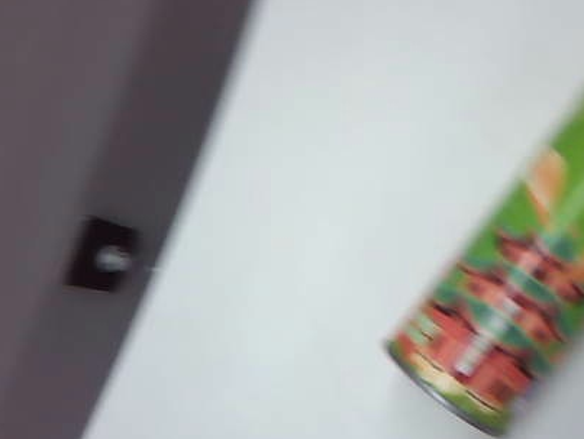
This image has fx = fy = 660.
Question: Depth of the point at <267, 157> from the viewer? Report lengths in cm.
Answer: 40.6 centimeters.

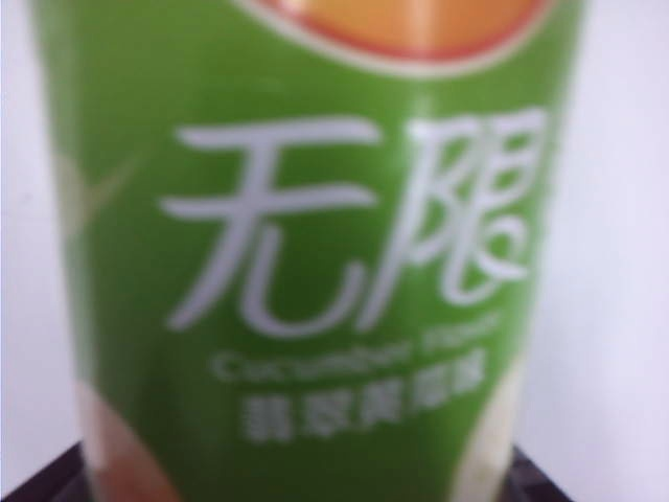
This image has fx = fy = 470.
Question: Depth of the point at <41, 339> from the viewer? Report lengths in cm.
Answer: 11.7 centimeters.

